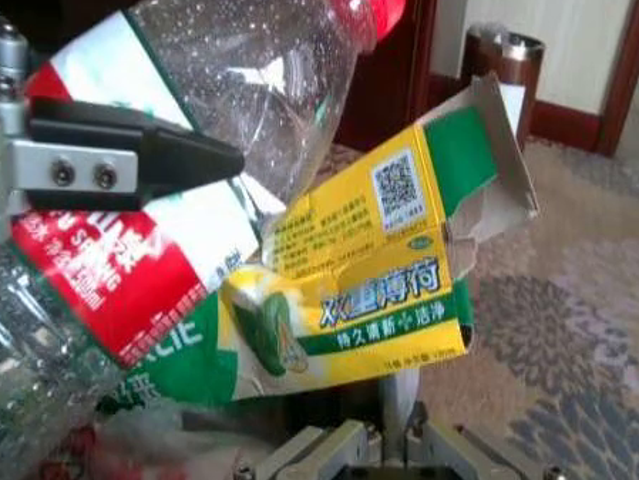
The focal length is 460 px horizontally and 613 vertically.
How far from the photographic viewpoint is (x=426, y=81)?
4.016 ft

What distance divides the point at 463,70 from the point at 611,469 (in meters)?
0.952

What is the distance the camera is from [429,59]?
3.947ft

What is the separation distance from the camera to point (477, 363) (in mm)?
707

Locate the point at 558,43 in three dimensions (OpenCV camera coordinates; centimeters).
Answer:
(80.2, -49.4, 149.7)

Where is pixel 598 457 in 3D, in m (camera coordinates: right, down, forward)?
(0.376, 0.220, 0.581)

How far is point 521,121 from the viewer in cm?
124.4

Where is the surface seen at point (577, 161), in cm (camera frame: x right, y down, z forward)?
(83.3, -19.0, 143.1)

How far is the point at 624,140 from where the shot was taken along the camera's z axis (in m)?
1.655

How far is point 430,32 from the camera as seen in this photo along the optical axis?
46.45 inches

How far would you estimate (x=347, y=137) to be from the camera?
1342 millimetres

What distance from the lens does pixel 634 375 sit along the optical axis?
704 mm

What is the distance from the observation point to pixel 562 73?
1518mm

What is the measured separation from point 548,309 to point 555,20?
0.987 m

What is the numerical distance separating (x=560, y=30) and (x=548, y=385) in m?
1.150
